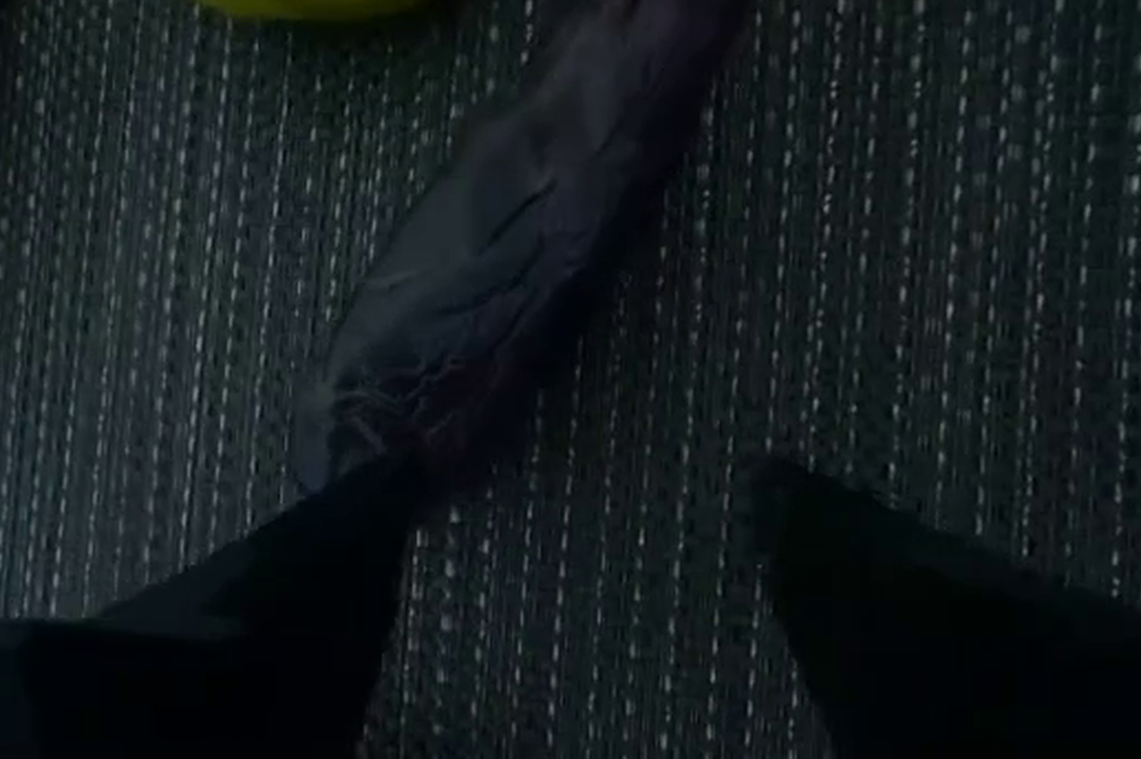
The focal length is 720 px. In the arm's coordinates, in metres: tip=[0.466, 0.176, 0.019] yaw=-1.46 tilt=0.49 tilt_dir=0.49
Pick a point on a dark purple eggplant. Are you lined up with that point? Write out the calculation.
Dark purple eggplant: pixel (495, 261)
Going straight down, the gripper lands at: (607, 485)
Offset right in the picture ~ -0.014 m
Offset up in the picture ~ 0.035 m
Picture right, in the arm's axes = (cos(yaw), sin(yaw)) = (cos(-1.46), sin(-1.46)) = (0.111, -0.994)
Picture up, in the arm's axes = (-sin(yaw), cos(yaw)) = (0.994, 0.111)
Move = offset right * picture right + offset up * picture up = -0.014 * (0.111, -0.994) + 0.035 * (0.994, 0.111) = (0.033, 0.018) m
Target = tip + move = (0.466, 0.176) + (0.033, 0.018) = (0.499, 0.194) m
Length of the move = sqrt(0.033**2 + 0.018**2) = 0.038 m
Lined up (within 0.02 m)? 0.038 >= 0.02, so no
